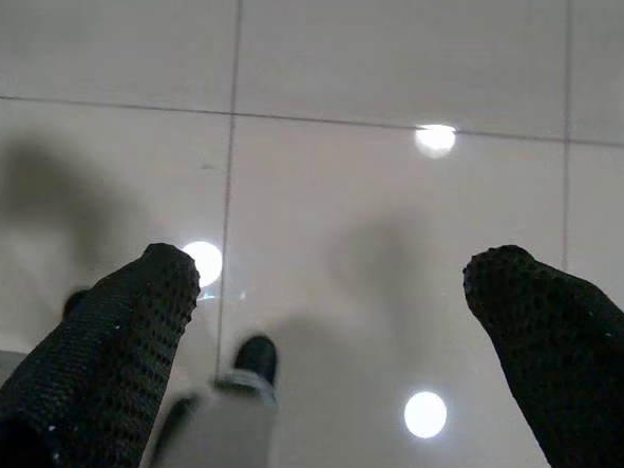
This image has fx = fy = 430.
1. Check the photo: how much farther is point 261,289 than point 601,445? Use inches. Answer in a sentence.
From the camera, point 261,289 is more distant than point 601,445 by 21.1 inches.
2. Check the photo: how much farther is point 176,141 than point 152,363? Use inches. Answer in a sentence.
From the camera, point 176,141 is more distant than point 152,363 by 20.6 inches.
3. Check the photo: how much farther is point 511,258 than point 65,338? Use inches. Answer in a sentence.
From the camera, point 511,258 is more distant than point 65,338 by 1.0 inches.
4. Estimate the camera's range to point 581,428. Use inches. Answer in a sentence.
Measured from the camera, point 581,428 is 2.7 inches away.
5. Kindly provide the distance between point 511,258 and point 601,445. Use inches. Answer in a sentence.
Point 601,445 lies at a distance from point 511,258 of about 1.4 inches.
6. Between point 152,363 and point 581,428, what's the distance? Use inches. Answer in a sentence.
In the real scene, point 152,363 and point 581,428 are separated by 2.9 inches, point to point.
